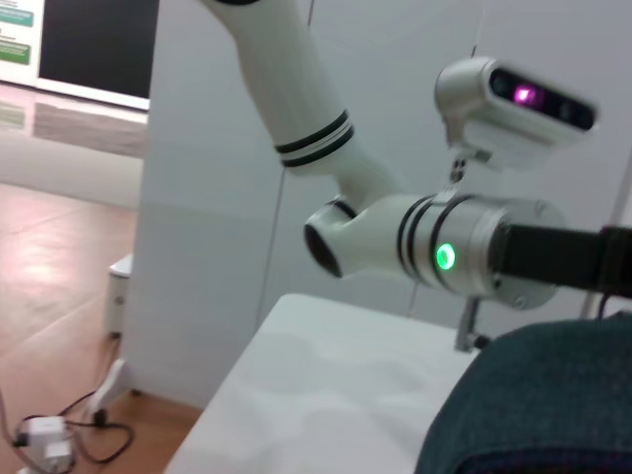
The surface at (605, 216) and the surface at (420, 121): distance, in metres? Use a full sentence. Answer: In the real scene, the surface at (605, 216) and the surface at (420, 121) are separated by 0.46 m, point to point.
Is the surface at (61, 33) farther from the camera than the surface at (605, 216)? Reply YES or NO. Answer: YES.
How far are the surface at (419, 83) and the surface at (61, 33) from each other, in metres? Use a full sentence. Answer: A string stretched from the surface at (419, 83) to the surface at (61, 33) would measure 4.53 m.
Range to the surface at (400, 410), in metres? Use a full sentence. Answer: The distance between the camera and the surface at (400, 410) comes out to 0.52 m.
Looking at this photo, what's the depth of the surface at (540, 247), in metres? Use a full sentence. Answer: Looking through the camera, the surface at (540, 247) is about 0.35 m away.
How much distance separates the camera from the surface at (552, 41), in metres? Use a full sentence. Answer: In this image, the depth of the surface at (552, 41) is roughly 1.32 m.
